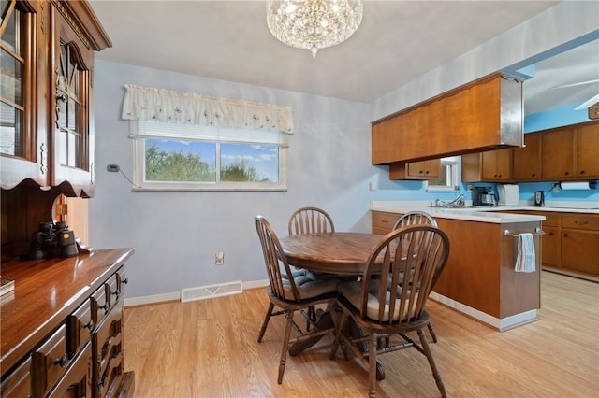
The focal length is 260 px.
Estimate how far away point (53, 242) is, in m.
1.183
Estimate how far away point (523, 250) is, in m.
2.029
